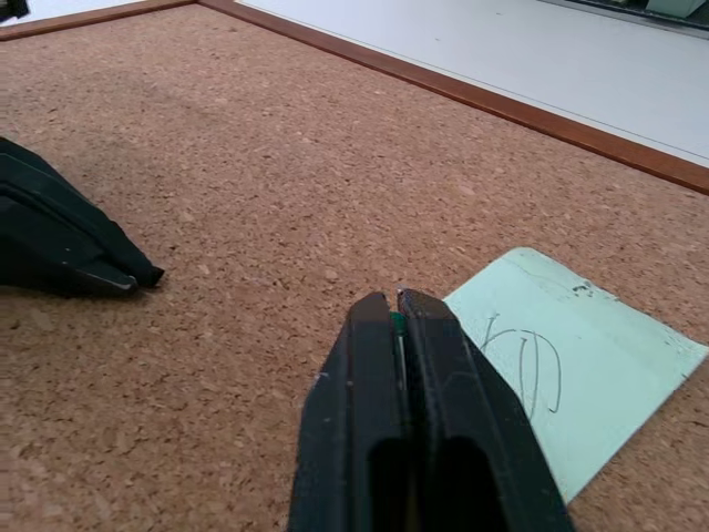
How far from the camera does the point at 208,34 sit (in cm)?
26.7

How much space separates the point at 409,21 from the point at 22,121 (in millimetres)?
284

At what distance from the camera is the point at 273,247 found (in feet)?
0.431

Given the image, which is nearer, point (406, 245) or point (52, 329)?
point (52, 329)

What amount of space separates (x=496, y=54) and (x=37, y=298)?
304 millimetres

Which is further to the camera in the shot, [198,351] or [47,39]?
[47,39]

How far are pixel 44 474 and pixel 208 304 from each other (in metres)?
0.049

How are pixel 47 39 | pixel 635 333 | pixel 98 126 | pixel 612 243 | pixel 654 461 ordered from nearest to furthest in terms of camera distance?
1. pixel 654 461
2. pixel 635 333
3. pixel 612 243
4. pixel 98 126
5. pixel 47 39

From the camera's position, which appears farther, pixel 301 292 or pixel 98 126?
pixel 98 126

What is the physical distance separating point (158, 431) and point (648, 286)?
13.6cm

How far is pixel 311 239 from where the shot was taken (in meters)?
0.135

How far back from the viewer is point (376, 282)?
0.406 ft

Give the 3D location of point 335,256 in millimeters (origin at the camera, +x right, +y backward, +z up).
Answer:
(-5, -130, 3)

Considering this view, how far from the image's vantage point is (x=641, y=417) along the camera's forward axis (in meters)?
0.097

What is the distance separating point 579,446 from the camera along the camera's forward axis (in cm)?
9.2

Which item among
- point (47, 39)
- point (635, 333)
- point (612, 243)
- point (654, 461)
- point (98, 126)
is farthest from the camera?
point (47, 39)

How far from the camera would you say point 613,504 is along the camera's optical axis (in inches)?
3.31

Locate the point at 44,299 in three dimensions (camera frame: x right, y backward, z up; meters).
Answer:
(-0.081, -0.114, -0.009)

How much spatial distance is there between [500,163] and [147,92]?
0.536ft

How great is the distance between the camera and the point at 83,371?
10.0 cm

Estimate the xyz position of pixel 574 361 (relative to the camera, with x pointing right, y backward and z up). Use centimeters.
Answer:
(5.5, -10.7, -2.3)

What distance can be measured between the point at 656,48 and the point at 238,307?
37.1cm

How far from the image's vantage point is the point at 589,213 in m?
0.151
